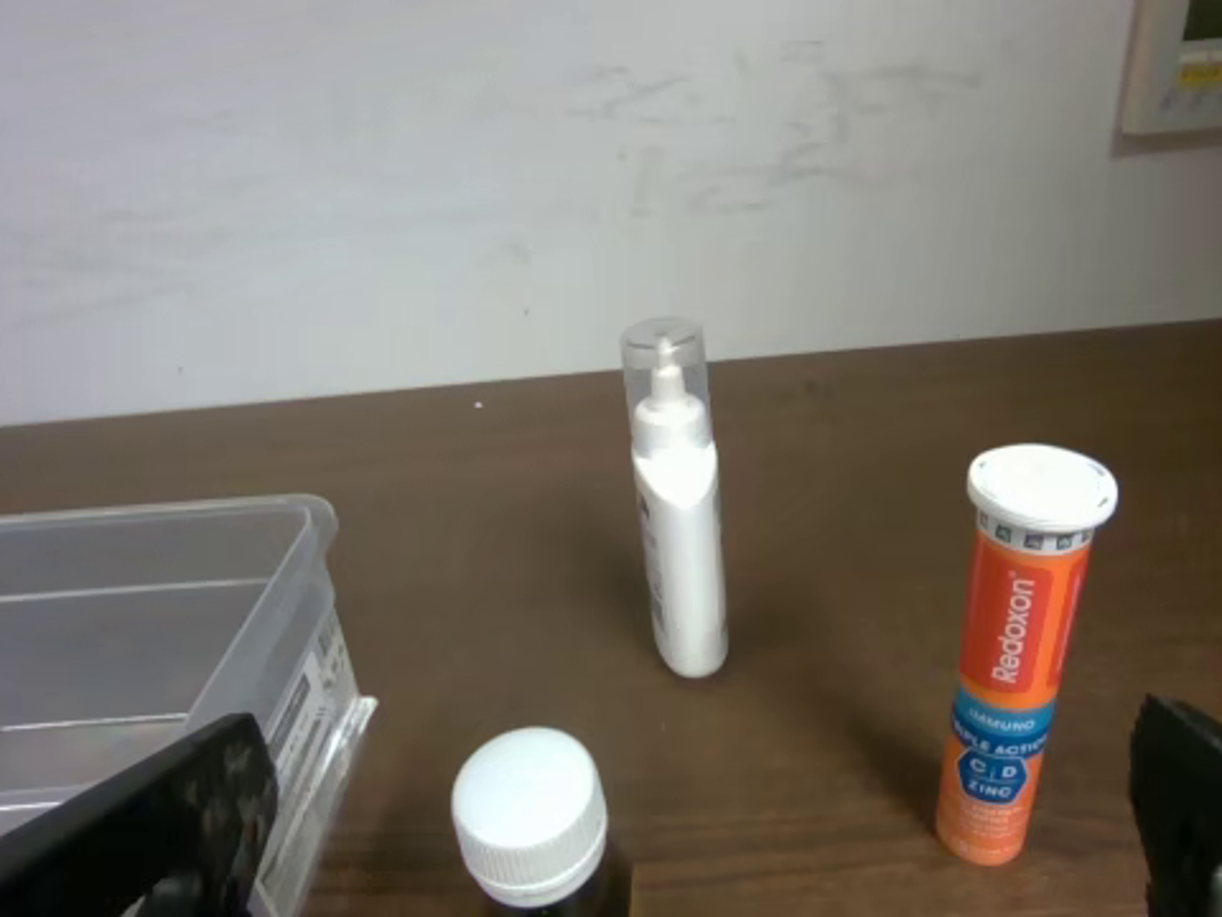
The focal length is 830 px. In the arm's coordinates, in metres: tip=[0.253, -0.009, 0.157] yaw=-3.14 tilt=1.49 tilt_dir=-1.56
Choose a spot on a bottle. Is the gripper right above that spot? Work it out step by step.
Bottle: at (548, 869)
Spot straight below the gripper: below the image
Gap right in the image ≈ -0.029 m
Gap up in the image ≈ 0.036 m
Image right, in the arm's axes = (cos(yaw), sin(yaw)) = (cos(-3.14), sin(-3.14)) = (-1.000, -0.002)
Image up, in the arm's axes = (-sin(yaw), cos(yaw)) = (0.002, -1.000)
Move = gap right * image right + gap up * image up = -0.029 * (-1.000, -0.002) + 0.036 * (0.002, -1.000) = (0.029, -0.036) m
Goal = tip + move = (0.253, -0.009) + (0.029, -0.036) = (0.282, -0.045) m
Distance to move = sqrt(0.029^2 + (-0.036)^2) = 0.046 m
Lined up (within 0.02 m)? 0.046 >= 0.02, so no
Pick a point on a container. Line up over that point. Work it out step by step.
Container: at (1039, 487)
Spot straight below the gripper: below the image
Gap right in the image ≈ 0.089 m
Gap up in the image ≈ 0.108 m
Image right, in the arm's axes = (cos(yaw), sin(yaw)) = (cos(-3.14), sin(-3.14)) = (-1.000, -0.002)
Image up, in the arm's axes = (-sin(yaw), cos(yaw)) = (0.002, -1.000)
Move = gap right * image right + gap up * image up = 0.089 * (-1.000, -0.002) + 0.108 * (0.002, -1.000) = (-0.089, -0.108) m
Goal = tip + move = (0.253, -0.009) + (-0.089, -0.108) = (0.164, -0.117) m
Distance to move = sqrt((-0.089)^2 + (-0.108)^2) = 0.140 m
Lined up before the move (within 0.02 m)? 0.140 >= 0.02, so no
